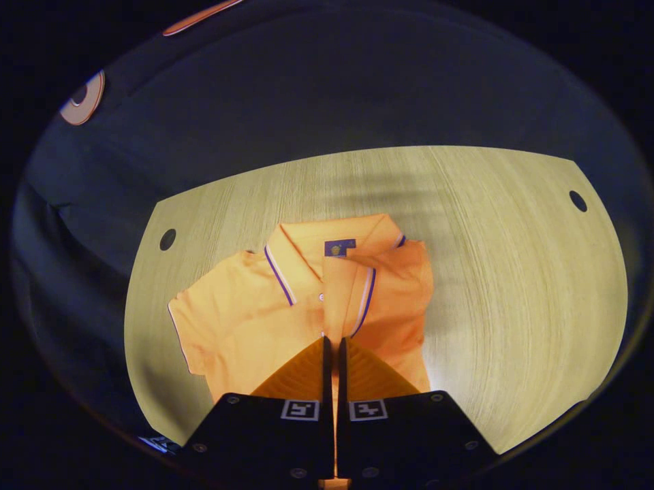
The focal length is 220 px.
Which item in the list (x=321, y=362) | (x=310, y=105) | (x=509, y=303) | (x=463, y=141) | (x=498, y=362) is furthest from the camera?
(x=463, y=141)

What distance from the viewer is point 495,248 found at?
217mm

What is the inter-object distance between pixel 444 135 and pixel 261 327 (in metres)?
0.424

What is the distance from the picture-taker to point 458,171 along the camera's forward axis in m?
0.283

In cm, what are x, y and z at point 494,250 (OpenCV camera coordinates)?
(20.8, 0.6, 21.6)

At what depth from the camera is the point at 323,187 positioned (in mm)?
324

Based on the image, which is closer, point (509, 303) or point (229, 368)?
point (509, 303)

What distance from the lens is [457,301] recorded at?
0.664 feet

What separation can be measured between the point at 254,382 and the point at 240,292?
0.132 metres

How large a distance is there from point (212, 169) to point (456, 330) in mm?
496

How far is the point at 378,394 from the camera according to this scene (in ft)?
0.249

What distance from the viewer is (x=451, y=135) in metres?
0.284

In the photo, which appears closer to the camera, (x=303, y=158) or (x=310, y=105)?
(x=310, y=105)

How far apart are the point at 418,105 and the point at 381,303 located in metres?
0.303

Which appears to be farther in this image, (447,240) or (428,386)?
(447,240)

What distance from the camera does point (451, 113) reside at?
23.3 centimetres

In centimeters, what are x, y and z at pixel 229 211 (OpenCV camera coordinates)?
(-16.7, -6.7, 35.0)

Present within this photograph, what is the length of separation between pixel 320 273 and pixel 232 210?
0.210 meters

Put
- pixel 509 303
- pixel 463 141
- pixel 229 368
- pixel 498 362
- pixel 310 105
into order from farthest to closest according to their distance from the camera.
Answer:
1. pixel 463 141
2. pixel 310 105
3. pixel 229 368
4. pixel 509 303
5. pixel 498 362

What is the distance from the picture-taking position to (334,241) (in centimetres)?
27.1

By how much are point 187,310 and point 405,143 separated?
1.539ft

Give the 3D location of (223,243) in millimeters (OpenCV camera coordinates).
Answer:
(-163, -3, 318)

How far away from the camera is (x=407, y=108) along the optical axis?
0.242 metres
